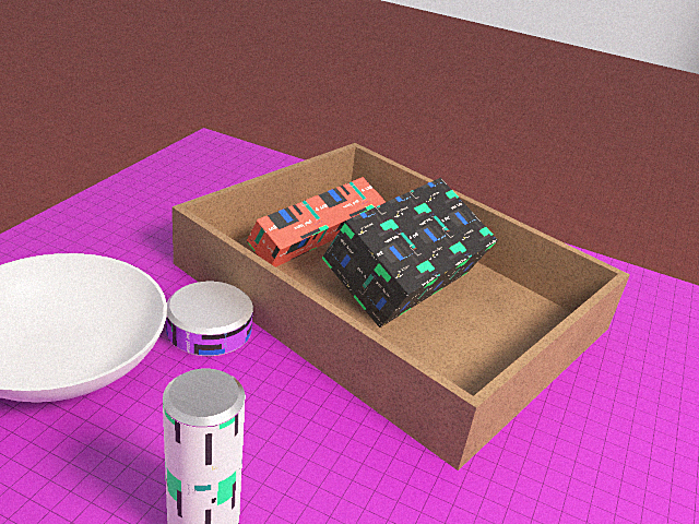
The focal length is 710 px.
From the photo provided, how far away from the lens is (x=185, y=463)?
0.465 meters

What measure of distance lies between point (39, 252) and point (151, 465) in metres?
0.343

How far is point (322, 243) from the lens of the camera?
34.47 inches

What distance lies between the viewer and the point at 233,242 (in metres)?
0.727

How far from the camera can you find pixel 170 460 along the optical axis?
18.64 inches

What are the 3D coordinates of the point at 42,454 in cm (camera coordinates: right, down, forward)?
(-24.7, 15.5, 57.2)

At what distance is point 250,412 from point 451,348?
0.736ft

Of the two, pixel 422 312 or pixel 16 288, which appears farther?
pixel 422 312

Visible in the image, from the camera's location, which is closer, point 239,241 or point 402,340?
point 402,340

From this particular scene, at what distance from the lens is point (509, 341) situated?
0.761 m

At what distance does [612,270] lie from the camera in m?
0.768

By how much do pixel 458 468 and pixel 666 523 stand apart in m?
0.175

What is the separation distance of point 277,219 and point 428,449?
0.324m

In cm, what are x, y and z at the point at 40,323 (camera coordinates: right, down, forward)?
(-30.1, 6.0, 69.5)

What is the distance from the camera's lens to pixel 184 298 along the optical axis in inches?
27.77

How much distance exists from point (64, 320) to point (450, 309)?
40.5cm

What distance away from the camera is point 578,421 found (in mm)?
674

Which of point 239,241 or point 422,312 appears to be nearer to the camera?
point 422,312

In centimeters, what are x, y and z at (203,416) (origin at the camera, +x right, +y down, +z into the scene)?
(-9.2, 9.7, 44.7)

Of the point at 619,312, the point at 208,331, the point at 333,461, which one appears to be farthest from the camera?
the point at 619,312

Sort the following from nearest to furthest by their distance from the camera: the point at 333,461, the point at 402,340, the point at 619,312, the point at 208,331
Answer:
the point at 333,461 < the point at 208,331 < the point at 402,340 < the point at 619,312

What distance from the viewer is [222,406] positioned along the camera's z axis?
456 mm

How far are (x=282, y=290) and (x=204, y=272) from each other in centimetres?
12.6
